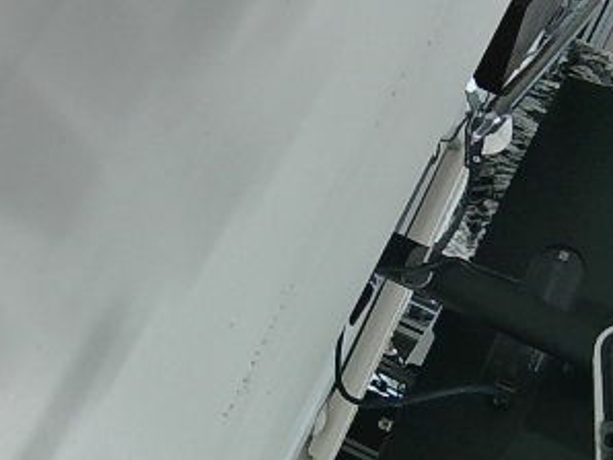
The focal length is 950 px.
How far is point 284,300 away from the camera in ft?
1.396

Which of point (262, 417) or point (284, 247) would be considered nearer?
point (284, 247)

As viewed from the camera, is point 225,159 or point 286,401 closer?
point 225,159

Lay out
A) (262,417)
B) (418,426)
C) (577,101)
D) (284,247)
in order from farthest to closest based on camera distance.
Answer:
1. (577,101)
2. (418,426)
3. (262,417)
4. (284,247)

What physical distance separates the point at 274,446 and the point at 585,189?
1.307 feet

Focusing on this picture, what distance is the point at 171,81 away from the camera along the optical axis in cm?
24.7

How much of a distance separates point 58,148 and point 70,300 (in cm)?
4.9

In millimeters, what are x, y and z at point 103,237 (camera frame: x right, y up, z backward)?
(-51, -2, -249)

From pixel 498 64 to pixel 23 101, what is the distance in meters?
0.589

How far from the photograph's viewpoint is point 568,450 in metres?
0.704

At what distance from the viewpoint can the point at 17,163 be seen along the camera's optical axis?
203 mm

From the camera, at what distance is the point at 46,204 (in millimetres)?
219

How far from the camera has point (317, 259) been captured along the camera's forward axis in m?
0.444

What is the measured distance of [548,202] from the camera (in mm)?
804

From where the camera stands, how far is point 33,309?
0.764 ft

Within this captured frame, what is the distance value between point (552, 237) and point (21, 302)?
2.038 feet

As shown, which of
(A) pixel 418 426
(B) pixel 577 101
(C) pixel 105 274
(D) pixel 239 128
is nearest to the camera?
(C) pixel 105 274

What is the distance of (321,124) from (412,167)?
174 mm

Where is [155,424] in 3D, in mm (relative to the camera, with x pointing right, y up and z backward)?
(-53, -68, -339)

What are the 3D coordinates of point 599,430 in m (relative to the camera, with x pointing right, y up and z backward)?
(0.067, -0.046, -0.210)

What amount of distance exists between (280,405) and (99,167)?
29.1 cm

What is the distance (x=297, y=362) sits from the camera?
494 millimetres

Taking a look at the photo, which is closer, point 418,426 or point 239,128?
point 239,128
